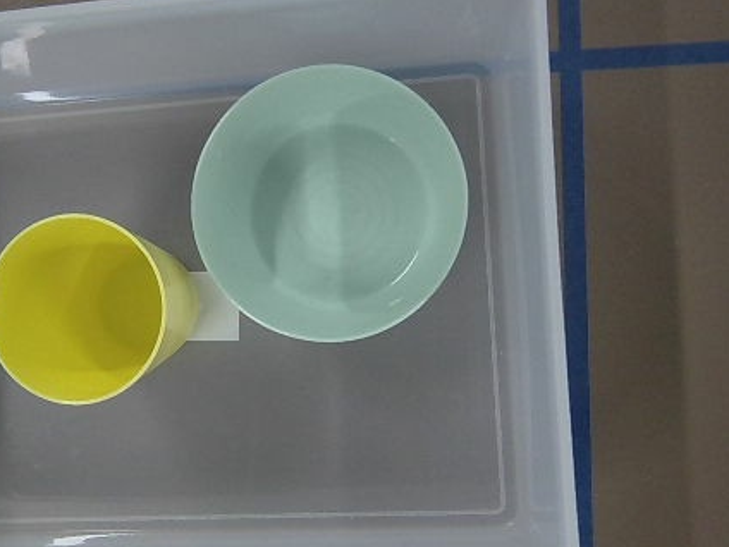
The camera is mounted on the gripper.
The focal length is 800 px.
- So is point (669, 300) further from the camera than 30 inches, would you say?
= no
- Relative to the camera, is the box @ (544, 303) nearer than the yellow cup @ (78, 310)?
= yes
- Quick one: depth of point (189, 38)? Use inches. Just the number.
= 13
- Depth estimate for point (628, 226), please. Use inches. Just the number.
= 15
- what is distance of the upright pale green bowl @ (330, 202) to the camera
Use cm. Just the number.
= 39
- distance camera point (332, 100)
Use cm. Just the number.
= 37
